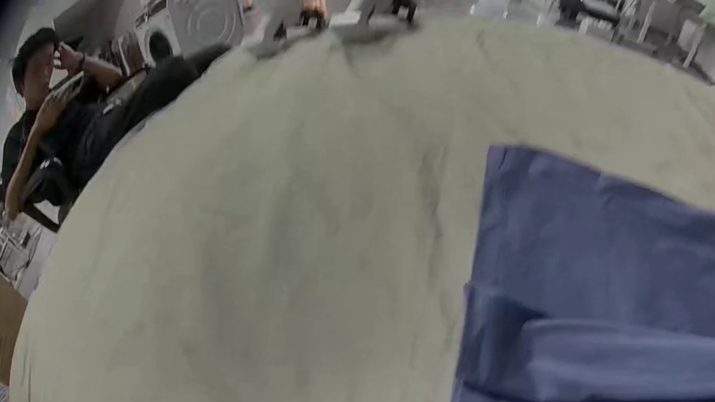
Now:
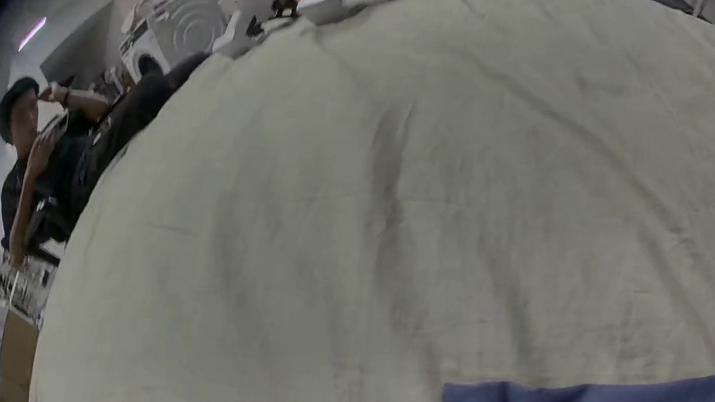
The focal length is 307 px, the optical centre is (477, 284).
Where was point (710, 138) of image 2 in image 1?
[681, 193]
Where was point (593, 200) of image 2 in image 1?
[585, 240]
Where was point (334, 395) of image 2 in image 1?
[386, 375]
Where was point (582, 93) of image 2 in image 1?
[580, 150]
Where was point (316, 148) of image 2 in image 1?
[359, 169]
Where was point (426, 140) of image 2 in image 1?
[456, 178]
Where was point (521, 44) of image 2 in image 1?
[531, 98]
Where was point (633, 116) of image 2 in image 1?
[620, 173]
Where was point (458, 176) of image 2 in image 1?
[484, 212]
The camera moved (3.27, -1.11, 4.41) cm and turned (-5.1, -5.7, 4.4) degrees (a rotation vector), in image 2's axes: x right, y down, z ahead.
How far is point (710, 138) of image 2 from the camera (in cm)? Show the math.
Match in image 1: (681, 193)
Lens distortion: too large to triangulate
Depth by eye ≈ 19.5 cm
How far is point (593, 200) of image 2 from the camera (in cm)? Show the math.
Match in image 1: (585, 240)
Lens distortion: too large to triangulate
Depth by eye ≈ 16.0 cm
